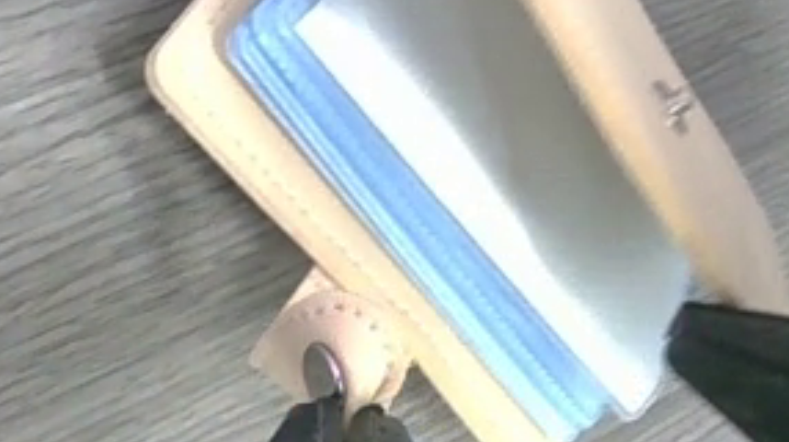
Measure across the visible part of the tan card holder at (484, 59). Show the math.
Actual span ≈ 6.3 cm
Opposite edges: (286, 230), (650, 22)
Apparent span = √((650 - 286)² + (230 - 22)²) = 419 px
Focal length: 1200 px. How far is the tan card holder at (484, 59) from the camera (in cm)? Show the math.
Depth = focal length · actual span / apparent span = 1200 · 6.3 / 419 = 18.0 cm
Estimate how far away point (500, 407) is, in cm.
19.5
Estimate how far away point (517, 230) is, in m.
0.183
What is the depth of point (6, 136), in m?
0.175
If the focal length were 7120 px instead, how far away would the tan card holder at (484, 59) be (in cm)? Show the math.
Depth = focal length · actual span / apparent span = 7120 · 6.3 / 419 = 107.1 cm
